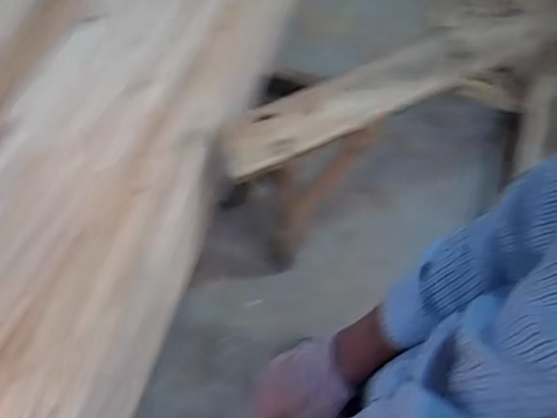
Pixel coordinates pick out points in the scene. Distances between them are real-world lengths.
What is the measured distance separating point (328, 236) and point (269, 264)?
187 millimetres

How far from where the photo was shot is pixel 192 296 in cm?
155.9

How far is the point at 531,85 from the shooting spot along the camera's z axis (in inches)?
64.20

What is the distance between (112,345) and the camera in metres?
1.234

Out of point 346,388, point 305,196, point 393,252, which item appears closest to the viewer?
point 346,388

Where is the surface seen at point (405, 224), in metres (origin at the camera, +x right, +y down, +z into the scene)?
(0.366, 0.045, 1.716)

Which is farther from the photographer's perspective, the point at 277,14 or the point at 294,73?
the point at 294,73

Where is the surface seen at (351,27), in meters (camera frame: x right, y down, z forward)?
(0.227, -0.562, 1.821)

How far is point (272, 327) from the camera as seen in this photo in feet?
5.259

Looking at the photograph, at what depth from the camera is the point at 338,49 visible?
1.860 m

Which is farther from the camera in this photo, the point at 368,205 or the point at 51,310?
the point at 368,205

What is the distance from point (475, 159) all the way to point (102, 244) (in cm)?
113.8

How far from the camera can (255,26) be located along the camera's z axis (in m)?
1.625

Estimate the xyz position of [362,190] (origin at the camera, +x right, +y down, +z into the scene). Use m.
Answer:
(0.242, -0.052, 1.704)

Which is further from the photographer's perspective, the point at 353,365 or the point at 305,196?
the point at 305,196

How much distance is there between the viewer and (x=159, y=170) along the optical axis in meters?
1.234

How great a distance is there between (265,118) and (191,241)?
0.332 metres

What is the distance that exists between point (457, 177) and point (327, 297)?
0.524 meters

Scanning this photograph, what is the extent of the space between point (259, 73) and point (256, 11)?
0.228 metres

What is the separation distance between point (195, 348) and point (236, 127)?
22.60 inches

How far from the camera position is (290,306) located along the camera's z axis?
163.7 cm

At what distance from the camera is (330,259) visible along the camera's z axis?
5.524 ft

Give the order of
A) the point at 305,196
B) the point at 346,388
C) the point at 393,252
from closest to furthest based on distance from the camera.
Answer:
the point at 346,388 → the point at 305,196 → the point at 393,252
